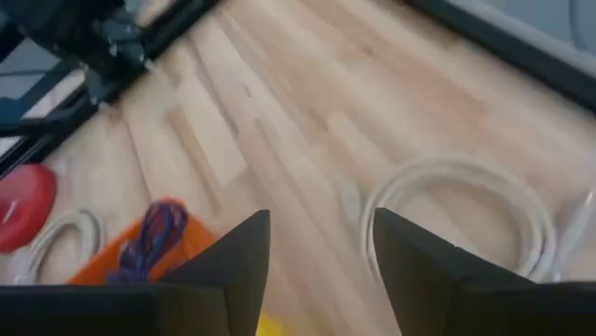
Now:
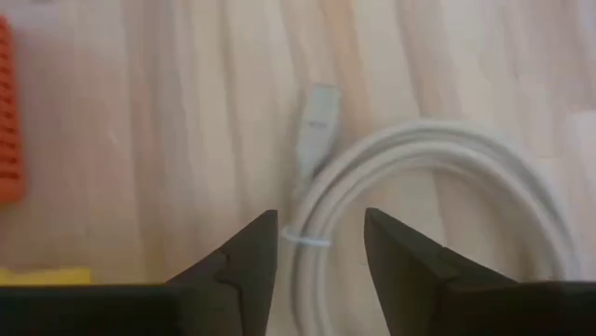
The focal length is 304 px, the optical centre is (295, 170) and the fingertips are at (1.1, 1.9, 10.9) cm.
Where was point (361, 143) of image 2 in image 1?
[373, 194]
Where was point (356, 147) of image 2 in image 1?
[371, 198]
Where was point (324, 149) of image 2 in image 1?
[358, 208]
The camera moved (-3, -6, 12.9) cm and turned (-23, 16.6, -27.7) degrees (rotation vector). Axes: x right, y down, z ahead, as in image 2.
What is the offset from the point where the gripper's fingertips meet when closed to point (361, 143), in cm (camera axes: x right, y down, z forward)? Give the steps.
In image 1: (373, 194)
Lens distortion: small
Without the rotation = (373, 194) rotated by (23, -16.6, 27.7) degrees = (296, 87)
Parallax in x = 296 - 361 = -65 px
Pixels from centre = 296 - 295 = 1 px
Depth = (focal length * move right - pixels from centre * move ahead) / parallax = (304 * (-3) - 1 * 12.9) / (-65) = (-912 - 12.9) / (-65) = -924.9 / (-65) = 14.2 cm
Right of the camera = (x - centre x) * depth / focal length = (361 - 295) * 14.2 / 304 = 3.1 cm
Down from the camera = (y - centre y) * depth / focal length = (143 - 170) * 14.2 / 304 = -1.3 cm
From the fingertips = (right, down, depth) - fingertips = (3.1, -1.3, 14.2) - (1.1, 1.9, 10.9) = (2.0, -3.2, 3.3) cm
Would the fingertips close on that exact spot? no
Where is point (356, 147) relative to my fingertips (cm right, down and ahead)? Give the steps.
In image 1: (371, 198)
Lens distortion: small
Without the rotation = (371, 198) rotated by (23, -16.6, 27.7) degrees = (292, 89)
Parallax in x = 292 - 356 = -64 px
Pixels from centre = 292 - 295 = -3 px
Depth = (focal length * move right - pixels from centre * move ahead) / parallax = (304 * (-3) - (-3) * 12.9) / (-64) = (-912 - (-38.7)) / (-64) = -873.3 / (-64) = 13.6 cm
Right of the camera = (x - centre x) * depth / focal length = (356 - 295) * 13.6 / 304 = 2.7 cm
Down from the camera = (y - centre y) * depth / focal length = (147 - 170) * 13.6 / 304 = -1.0 cm
From the fingertips = (right, down, depth) - fingertips = (2.7, -1.0, 13.6) - (1.1, 1.9, 10.9) = (1.6, -2.9, 2.7) cm
Would the fingertips close on that exact spot? no
